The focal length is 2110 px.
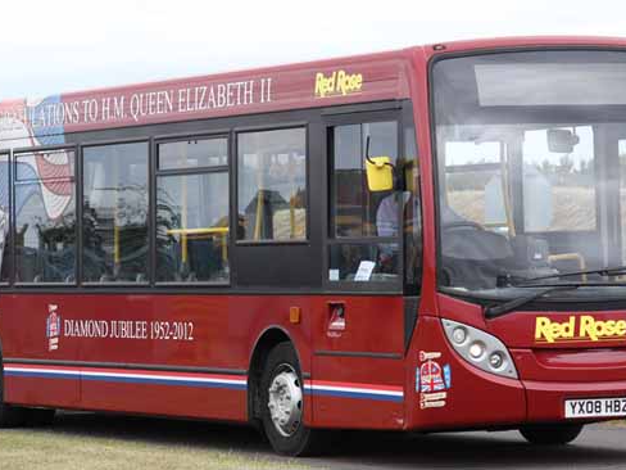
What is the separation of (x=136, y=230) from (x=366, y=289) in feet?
11.9

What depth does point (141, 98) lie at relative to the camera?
18.7 meters

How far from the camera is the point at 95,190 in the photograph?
63.0 feet

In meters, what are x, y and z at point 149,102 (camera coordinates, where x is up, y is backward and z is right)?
(1.17, -18.55, -1.44)

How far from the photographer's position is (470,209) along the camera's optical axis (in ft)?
48.8

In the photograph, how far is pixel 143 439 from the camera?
1908 cm

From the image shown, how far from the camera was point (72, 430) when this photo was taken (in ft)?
67.6

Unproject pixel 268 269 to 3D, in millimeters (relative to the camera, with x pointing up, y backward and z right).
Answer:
(-268, -16611, -349)

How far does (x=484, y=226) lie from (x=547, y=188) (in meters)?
0.59

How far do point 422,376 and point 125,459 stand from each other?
2.26 metres

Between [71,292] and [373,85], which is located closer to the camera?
[373,85]

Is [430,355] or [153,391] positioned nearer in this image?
[430,355]

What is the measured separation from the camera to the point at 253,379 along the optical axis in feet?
55.5

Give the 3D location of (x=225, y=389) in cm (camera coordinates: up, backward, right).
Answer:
(-126, -1719, -72)

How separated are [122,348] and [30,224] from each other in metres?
2.17

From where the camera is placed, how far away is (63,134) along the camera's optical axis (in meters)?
19.8

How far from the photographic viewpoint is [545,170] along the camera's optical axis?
1503 cm

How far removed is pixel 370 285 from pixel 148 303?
11.3 feet

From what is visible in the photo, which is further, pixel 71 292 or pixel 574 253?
pixel 71 292

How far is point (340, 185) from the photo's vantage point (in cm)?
1588

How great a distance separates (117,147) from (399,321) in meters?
4.76
